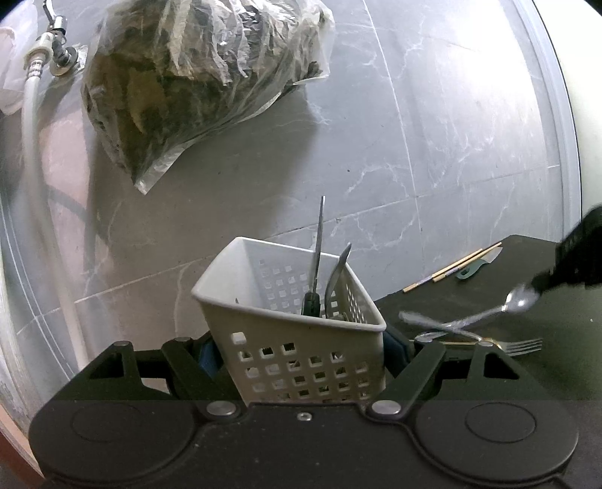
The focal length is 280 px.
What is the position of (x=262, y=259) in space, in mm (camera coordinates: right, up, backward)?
(-31, 1, -204)

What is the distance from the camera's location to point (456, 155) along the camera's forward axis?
42.8 centimetres

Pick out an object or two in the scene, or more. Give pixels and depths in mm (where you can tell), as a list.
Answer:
- blurred metal spoon (520,301): 302 mm
- black handle (311,304)
- white perforated basket (226,270)
- black table (545,375)
- small green-handled knife (478,267): 425 mm
- fork (522,345): 228 mm

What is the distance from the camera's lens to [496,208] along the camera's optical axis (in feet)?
1.622

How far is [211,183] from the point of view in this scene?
1.015 feet

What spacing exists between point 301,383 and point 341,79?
14.85 inches

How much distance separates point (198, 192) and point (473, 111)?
519mm

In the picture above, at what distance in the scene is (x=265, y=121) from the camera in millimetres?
314

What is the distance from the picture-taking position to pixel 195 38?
0.456 ft

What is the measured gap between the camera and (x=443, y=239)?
45.1cm

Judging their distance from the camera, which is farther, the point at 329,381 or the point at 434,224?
the point at 434,224

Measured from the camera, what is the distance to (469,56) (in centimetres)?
40.0

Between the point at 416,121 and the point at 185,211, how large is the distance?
1.206 feet

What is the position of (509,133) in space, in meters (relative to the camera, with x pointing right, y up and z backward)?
(0.471, 0.293, -0.476)

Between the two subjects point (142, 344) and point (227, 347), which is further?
point (142, 344)

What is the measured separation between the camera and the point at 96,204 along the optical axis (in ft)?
0.862

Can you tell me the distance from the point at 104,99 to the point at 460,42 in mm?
626

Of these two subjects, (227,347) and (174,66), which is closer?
(227,347)
